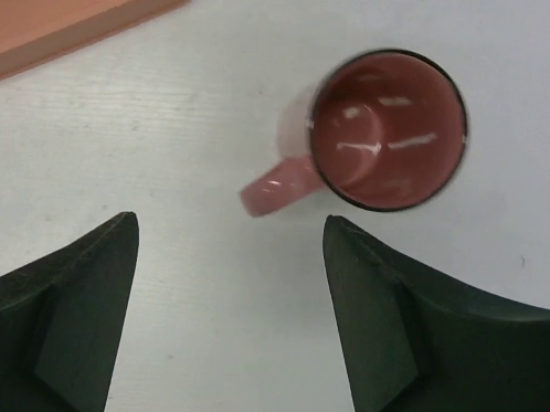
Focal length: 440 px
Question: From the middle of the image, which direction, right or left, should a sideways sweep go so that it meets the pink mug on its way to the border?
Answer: right

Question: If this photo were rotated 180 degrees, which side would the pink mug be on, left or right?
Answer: left

